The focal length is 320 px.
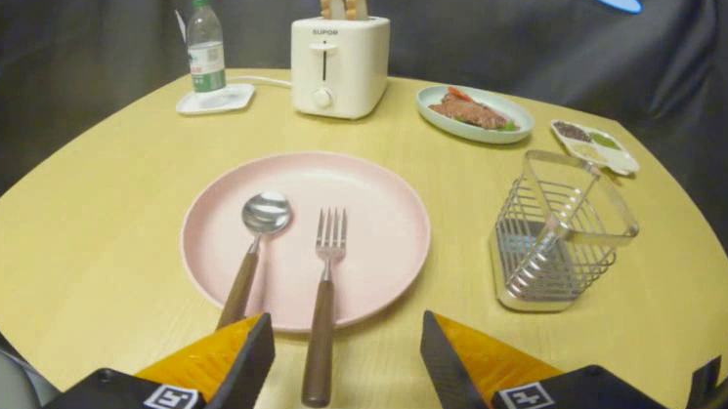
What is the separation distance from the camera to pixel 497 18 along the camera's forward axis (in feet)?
1.892

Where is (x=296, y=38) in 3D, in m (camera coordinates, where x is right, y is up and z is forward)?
(-0.090, 0.255, 0.369)

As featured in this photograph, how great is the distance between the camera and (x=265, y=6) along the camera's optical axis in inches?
25.02

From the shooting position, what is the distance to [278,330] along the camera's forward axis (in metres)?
0.171

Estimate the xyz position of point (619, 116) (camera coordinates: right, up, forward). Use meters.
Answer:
(0.711, 0.270, 0.644)

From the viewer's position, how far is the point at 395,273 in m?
0.226

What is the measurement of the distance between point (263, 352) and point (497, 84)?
31.28 inches

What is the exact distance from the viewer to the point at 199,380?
0.262ft

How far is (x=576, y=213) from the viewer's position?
23.1 centimetres

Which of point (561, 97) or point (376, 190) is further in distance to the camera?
point (561, 97)

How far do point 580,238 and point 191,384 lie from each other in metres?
0.202

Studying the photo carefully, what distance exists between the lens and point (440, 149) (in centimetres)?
40.5

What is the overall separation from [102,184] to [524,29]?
2.891 feet

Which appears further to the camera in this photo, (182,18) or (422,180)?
(182,18)

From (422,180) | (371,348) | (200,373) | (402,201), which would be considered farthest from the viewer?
(422,180)

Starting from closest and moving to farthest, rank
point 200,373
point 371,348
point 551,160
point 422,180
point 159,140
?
point 200,373
point 371,348
point 551,160
point 422,180
point 159,140

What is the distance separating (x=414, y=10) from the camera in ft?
1.986

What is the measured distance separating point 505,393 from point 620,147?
626 mm

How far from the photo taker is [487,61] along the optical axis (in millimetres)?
657

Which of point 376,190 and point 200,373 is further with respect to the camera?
point 376,190

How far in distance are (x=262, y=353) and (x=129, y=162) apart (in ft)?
1.207

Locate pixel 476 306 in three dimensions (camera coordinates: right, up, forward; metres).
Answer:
(0.083, -0.086, 0.215)

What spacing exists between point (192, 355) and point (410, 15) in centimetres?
79.2
